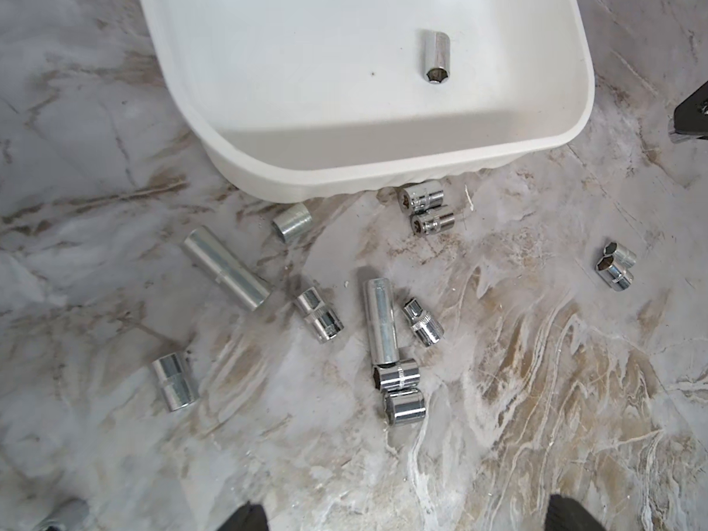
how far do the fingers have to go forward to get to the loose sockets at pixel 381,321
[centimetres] 14.0
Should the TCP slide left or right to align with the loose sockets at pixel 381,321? left
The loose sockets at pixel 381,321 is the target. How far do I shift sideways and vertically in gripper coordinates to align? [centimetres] left by 1.6 / down by 2.9
